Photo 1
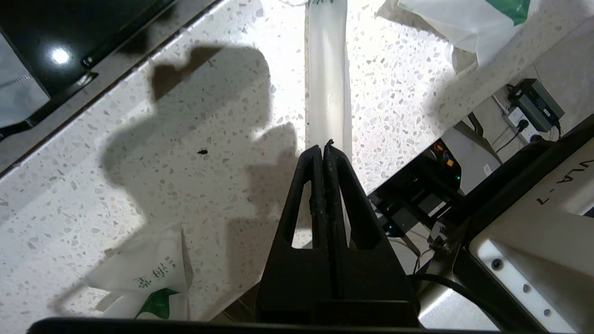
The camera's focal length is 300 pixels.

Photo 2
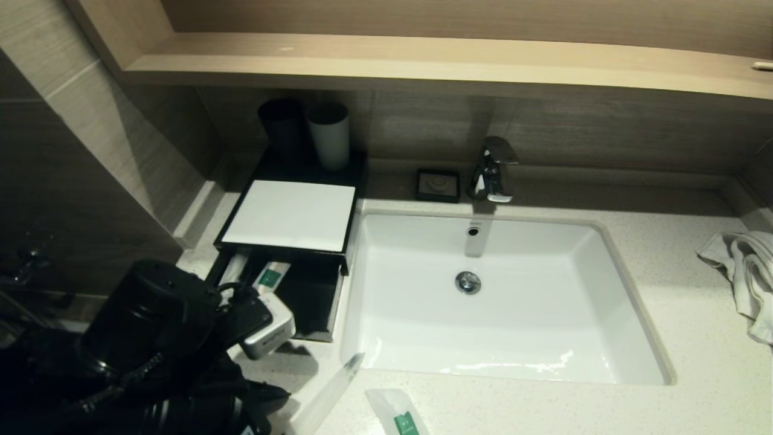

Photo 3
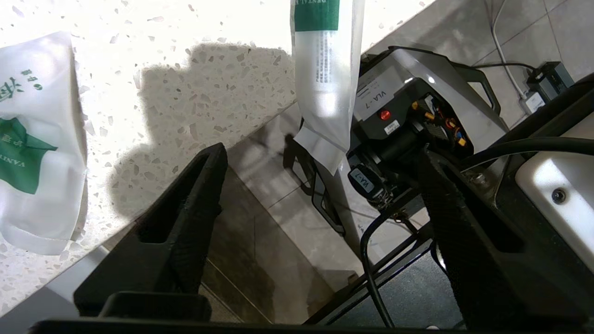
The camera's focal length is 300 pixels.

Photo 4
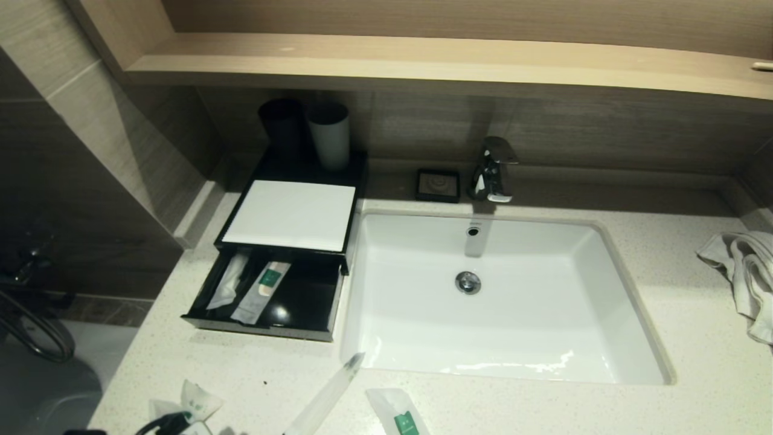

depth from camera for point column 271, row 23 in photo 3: ~131 mm
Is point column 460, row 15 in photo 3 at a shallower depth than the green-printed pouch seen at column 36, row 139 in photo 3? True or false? false
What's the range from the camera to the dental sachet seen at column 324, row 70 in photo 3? ~123 mm
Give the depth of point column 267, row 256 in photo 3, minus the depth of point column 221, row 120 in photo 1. 1006 mm
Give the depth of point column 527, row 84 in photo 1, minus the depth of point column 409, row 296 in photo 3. 951 mm
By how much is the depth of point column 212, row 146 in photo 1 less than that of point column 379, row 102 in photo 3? 605 mm
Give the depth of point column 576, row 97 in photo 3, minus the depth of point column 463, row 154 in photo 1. -677 mm
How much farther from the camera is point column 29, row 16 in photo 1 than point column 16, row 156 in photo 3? 47 mm
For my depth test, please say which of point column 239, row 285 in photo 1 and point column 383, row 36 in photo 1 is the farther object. point column 239, row 285 in photo 1
